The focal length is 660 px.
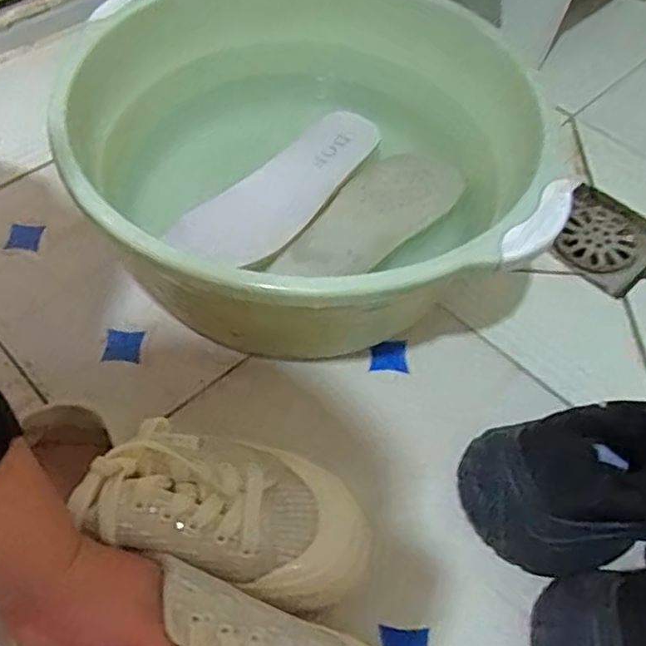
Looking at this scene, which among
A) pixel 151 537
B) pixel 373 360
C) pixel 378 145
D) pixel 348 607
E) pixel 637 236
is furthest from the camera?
pixel 637 236

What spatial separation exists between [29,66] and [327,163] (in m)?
0.40

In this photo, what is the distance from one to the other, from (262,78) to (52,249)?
0.864ft

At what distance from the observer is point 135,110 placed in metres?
0.65

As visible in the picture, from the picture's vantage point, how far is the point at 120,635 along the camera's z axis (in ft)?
1.11

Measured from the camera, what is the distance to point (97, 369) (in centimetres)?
51.3

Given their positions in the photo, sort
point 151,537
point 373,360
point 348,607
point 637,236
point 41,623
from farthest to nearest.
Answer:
point 637,236 → point 373,360 → point 348,607 → point 151,537 → point 41,623

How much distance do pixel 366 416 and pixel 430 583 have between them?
12.5cm

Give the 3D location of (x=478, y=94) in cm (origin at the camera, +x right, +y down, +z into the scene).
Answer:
(12.7, -19.0, 56.0)

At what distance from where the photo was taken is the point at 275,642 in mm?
354

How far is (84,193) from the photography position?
0.42 meters

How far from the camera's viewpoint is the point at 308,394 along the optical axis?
513 millimetres

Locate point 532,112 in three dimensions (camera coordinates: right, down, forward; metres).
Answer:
(0.160, -0.163, 0.525)

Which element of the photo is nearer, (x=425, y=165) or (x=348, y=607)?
(x=348, y=607)

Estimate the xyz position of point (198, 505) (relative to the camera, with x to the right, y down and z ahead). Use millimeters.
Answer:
(-74, 106, 383)

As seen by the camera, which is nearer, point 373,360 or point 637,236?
point 373,360

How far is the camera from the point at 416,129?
0.59 meters

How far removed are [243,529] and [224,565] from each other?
0.074ft

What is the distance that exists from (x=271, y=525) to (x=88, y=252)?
0.31 meters

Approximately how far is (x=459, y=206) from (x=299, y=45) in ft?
0.80

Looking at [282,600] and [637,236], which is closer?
[282,600]

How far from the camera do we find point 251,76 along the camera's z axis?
2.136 feet

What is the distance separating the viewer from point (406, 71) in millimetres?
606
